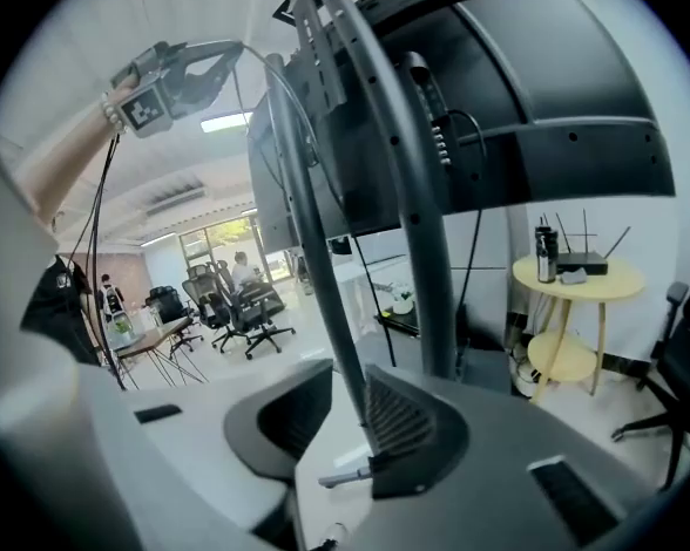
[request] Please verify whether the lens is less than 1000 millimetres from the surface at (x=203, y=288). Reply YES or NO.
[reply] NO.
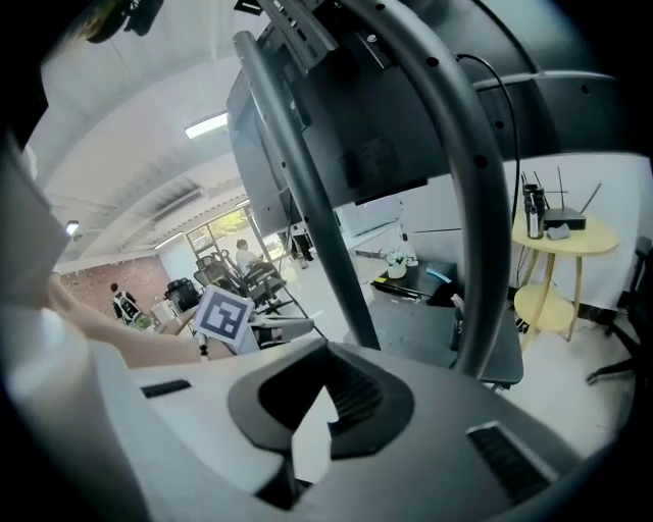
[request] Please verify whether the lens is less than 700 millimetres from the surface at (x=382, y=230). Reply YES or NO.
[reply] NO.
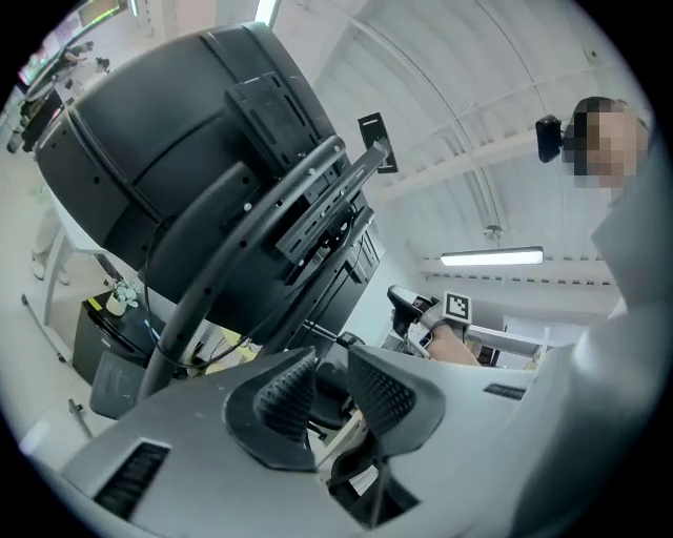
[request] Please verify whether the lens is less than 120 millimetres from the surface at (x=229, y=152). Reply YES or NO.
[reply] NO.
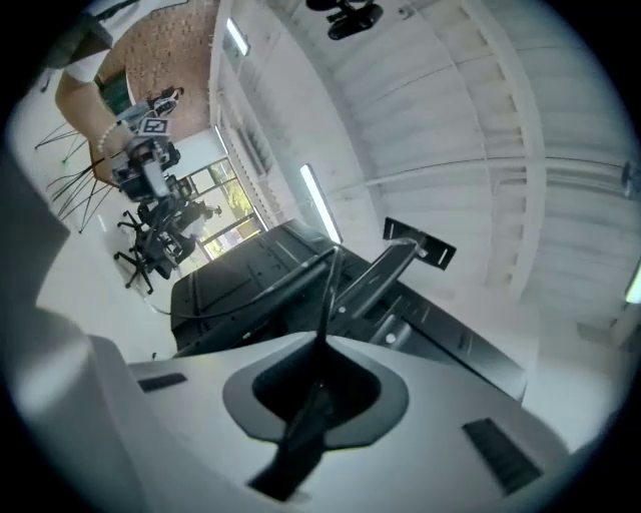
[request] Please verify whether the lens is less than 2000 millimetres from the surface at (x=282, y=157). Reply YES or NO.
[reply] NO.
